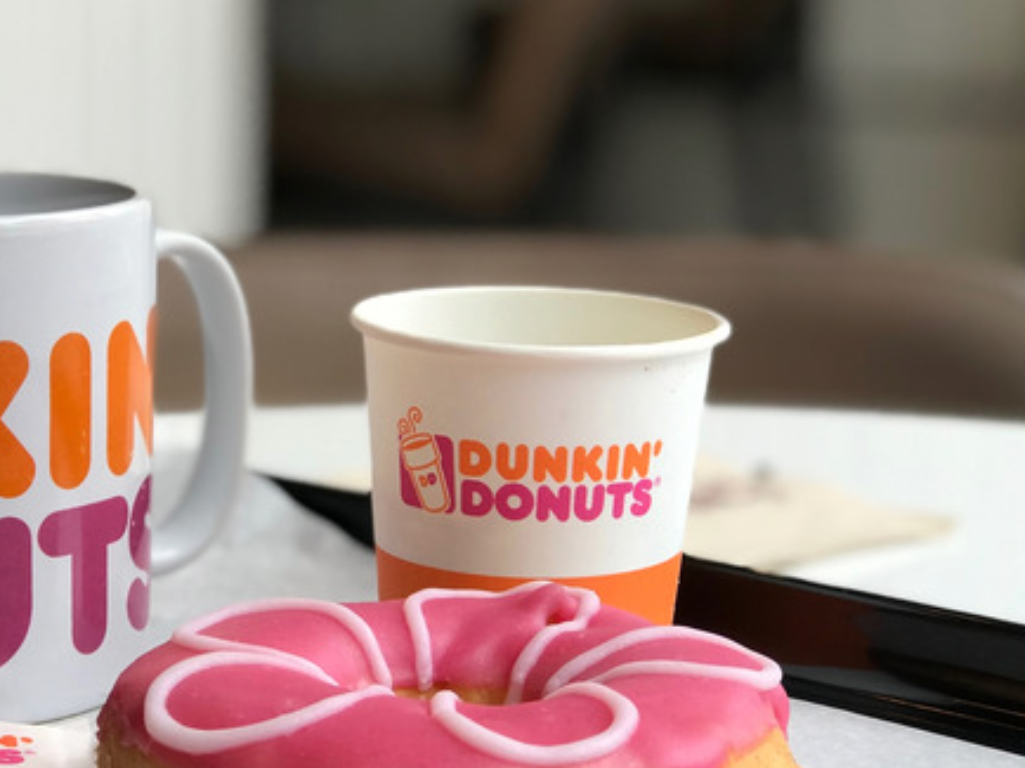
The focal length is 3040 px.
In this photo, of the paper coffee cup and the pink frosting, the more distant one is the paper coffee cup.
